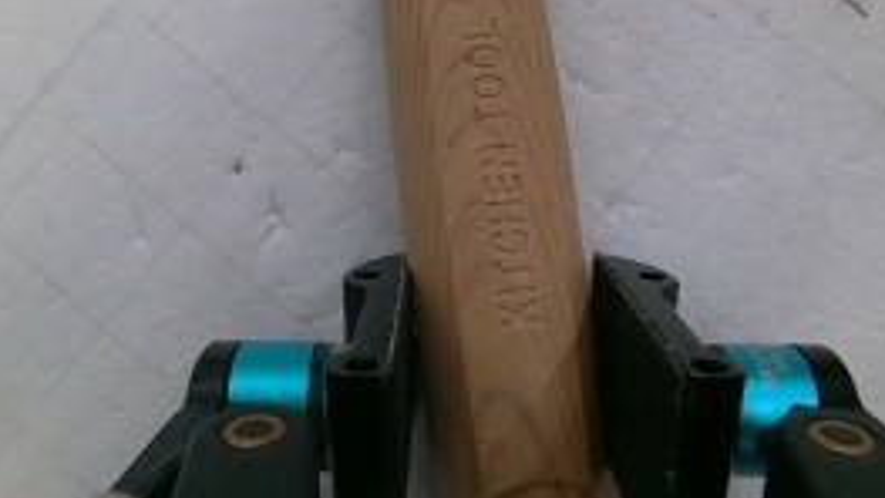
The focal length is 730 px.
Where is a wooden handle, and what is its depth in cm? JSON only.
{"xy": [486, 173], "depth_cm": 8.2}
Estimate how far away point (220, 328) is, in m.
0.108
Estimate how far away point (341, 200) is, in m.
0.109
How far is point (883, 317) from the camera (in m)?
0.106
